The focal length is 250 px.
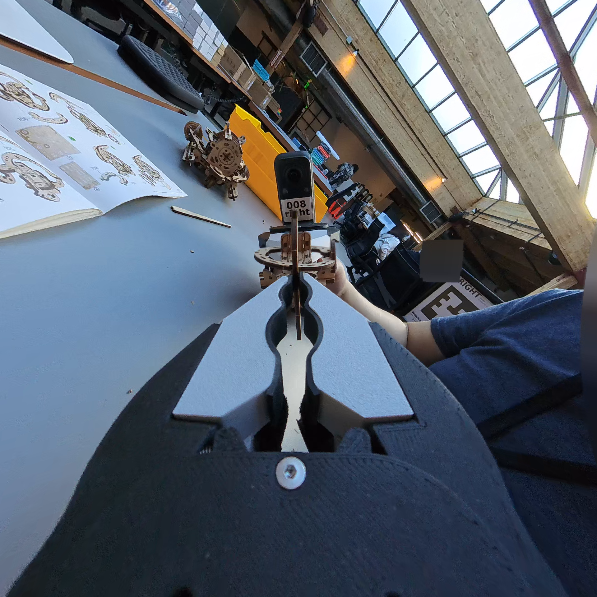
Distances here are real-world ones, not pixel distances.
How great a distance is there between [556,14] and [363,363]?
6.17m

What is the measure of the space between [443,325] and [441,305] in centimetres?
61.2

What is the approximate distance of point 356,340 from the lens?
0.09 metres

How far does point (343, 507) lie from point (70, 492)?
12.3cm

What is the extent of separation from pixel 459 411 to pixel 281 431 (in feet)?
0.54

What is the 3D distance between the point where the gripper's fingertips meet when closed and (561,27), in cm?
609.5

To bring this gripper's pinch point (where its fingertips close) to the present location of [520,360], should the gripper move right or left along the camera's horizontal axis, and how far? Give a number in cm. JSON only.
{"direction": "right", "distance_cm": 28.0}

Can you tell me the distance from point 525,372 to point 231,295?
36.2cm

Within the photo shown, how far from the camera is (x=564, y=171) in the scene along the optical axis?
3.71 m

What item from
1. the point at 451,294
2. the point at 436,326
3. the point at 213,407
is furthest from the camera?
the point at 451,294

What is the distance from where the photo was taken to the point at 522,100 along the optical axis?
3.42 meters

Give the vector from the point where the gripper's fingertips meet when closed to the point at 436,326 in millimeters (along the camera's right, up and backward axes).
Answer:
(255, -67, -310)

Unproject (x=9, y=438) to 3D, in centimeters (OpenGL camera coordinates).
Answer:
(-11.5, -5.5, -9.9)

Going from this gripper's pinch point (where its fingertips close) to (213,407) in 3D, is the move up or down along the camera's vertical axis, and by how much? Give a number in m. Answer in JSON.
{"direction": "down", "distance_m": 0.043}

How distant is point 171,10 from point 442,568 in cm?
328.0

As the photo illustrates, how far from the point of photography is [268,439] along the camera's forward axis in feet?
0.61

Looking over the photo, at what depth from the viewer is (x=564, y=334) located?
0.31 m

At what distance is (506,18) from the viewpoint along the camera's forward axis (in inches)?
140.41

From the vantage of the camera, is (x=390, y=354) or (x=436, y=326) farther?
(x=436, y=326)

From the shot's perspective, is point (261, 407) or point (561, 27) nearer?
point (261, 407)

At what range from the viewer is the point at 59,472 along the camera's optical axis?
0.340 ft

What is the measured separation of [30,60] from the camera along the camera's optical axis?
0.27m

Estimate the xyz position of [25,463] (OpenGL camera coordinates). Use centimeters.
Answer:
(-10.7, -6.5, -9.8)

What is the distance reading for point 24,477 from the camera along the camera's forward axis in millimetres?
96

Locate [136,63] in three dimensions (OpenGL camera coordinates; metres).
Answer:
(-0.322, 0.467, -0.498)

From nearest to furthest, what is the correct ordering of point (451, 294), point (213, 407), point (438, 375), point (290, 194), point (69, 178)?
1. point (213, 407)
2. point (69, 178)
3. point (290, 194)
4. point (438, 375)
5. point (451, 294)

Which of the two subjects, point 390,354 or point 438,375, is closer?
point 390,354
